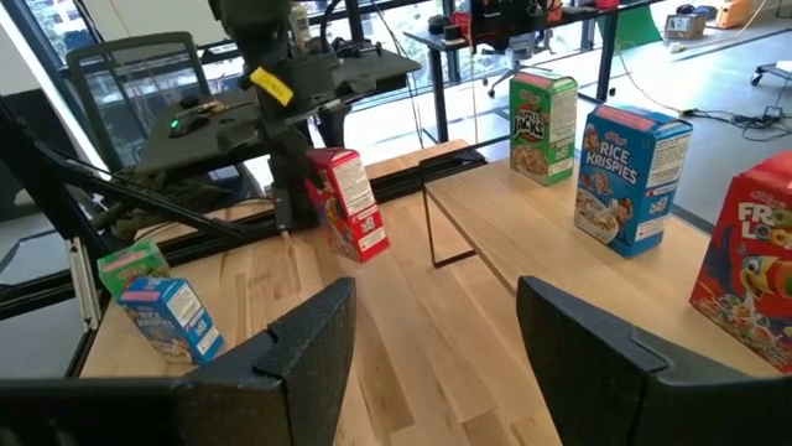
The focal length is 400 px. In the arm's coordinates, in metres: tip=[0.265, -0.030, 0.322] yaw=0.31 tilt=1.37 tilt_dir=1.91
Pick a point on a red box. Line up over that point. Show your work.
Red box: pixel (348, 209)
Spot straight below the gripper: below the image
Error right in the image ≈ -0.092 m
Error up in the image ≈ 0.291 m
Image right, in the arm's axes = (cos(yaw), sin(yaw)) = (cos(0.31), sin(0.31)) = (0.952, 0.305)
Image up, in the arm's axes = (-sin(yaw), cos(yaw)) = (-0.305, 0.952)
Move = error right × image right + error up × image up = -0.092 × (0.952, 0.305) + 0.291 × (-0.305, 0.952) = (-0.176, 0.249) m
New position = tip + move = (0.265, -0.030) + (-0.176, 0.249) = (0.089, 0.219) m
Length of the move = √((-0.176)² + 0.249²) = 0.305 m
Already lined up (within 0.02 m)? 0.305 ≥ 0.02, so no
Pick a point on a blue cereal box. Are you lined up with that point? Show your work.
Blue cereal box: pixel (636, 140)
Spot straight below the gripper: below the image
Error right in the image ≈ 0.168 m
Error up in the image ≈ 0.226 m
Image right, in the arm's axes = (cos(yaw), sin(yaw)) = (cos(0.31), sin(0.31)) = (0.952, 0.305)
Image up, in the arm's axes = (-sin(yaw), cos(yaw)) = (-0.305, 0.952)
Move = error right × image right + error up × image up = 0.168 × (0.952, 0.305) + 0.226 × (-0.305, 0.952) = (0.091, 0.266) m
New position = tip + move = (0.265, -0.030) + (0.091, 0.266) = (0.356, 0.236) m
Length of the move = √(0.091² + 0.266²) = 0.281 m
Lined up (within 0.02 m)? 0.281 ≥ 0.02, so no
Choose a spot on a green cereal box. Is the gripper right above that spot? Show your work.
Green cereal box: pixel (542, 91)
Spot straight below the gripper: below the image
Error right in the image ≈ 0.133 m
Error up in the image ≈ 0.365 m
Image right, in the arm's axes = (cos(yaw), sin(yaw)) = (cos(0.31), sin(0.31)) = (0.952, 0.305)
Image up, in the arm's axes = (-sin(yaw), cos(yaw)) = (-0.305, 0.952)
Move = error right × image right + error up × image up = 0.133 × (0.952, 0.305) + 0.365 × (-0.305, 0.952) = (0.015, 0.388) m
New position = tip + move = (0.265, -0.030) + (0.015, 0.388) = (0.280, 0.358) m
Length of the move = √(0.015² + 0.388²) = 0.388 m
Lined up (within 0.02 m)? 0.388 ≥ 0.02, so no
